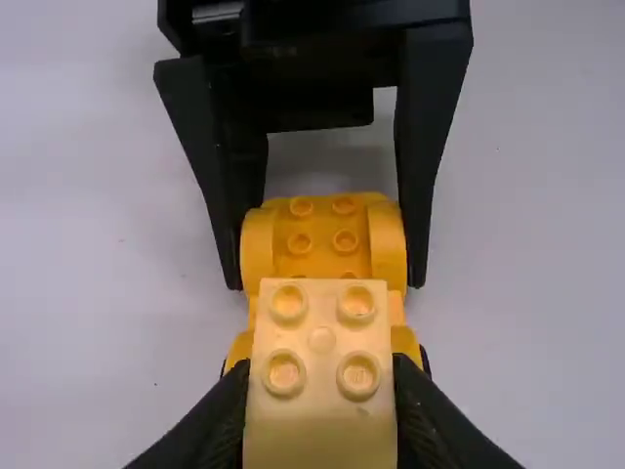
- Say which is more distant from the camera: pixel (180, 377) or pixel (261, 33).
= pixel (180, 377)
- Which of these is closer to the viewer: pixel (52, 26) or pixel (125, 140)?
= pixel (125, 140)
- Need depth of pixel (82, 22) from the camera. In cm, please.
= 26.2
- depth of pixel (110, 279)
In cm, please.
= 15.8
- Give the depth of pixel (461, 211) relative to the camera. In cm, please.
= 17.0
